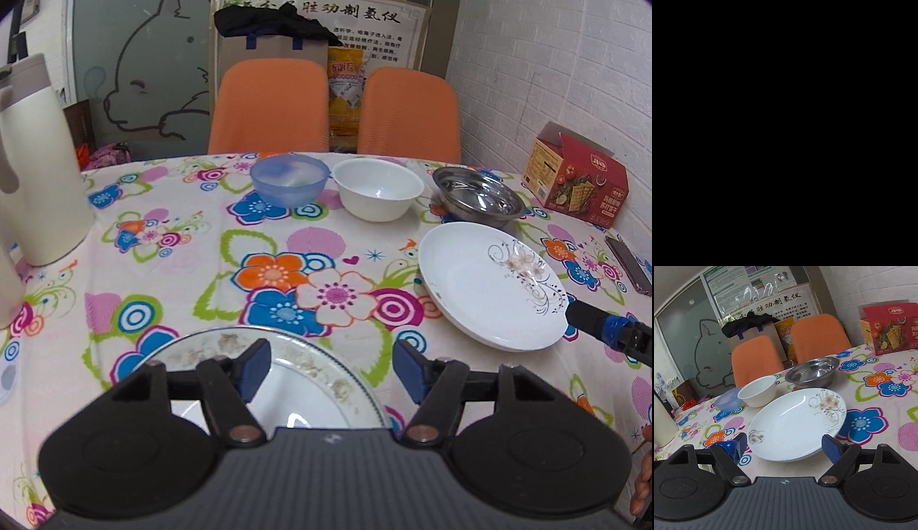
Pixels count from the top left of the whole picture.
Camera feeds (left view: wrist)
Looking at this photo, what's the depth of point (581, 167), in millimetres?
410 millimetres

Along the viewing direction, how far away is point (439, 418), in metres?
0.066 metres

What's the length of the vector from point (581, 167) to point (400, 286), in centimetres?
47.2 centimetres

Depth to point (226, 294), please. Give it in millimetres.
260 millimetres

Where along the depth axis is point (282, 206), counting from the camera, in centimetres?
35.4 centimetres

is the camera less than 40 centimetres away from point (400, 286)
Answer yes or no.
Yes

